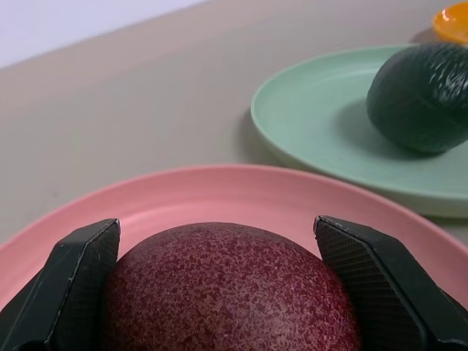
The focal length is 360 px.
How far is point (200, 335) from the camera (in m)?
0.066
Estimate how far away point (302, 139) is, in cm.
21.7
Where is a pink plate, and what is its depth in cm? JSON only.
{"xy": [279, 201], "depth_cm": 16.9}
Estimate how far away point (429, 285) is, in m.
0.065
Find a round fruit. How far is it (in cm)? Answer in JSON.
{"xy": [421, 101], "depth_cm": 17.3}
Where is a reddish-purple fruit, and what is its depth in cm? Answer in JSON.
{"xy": [228, 323], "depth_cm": 6.6}
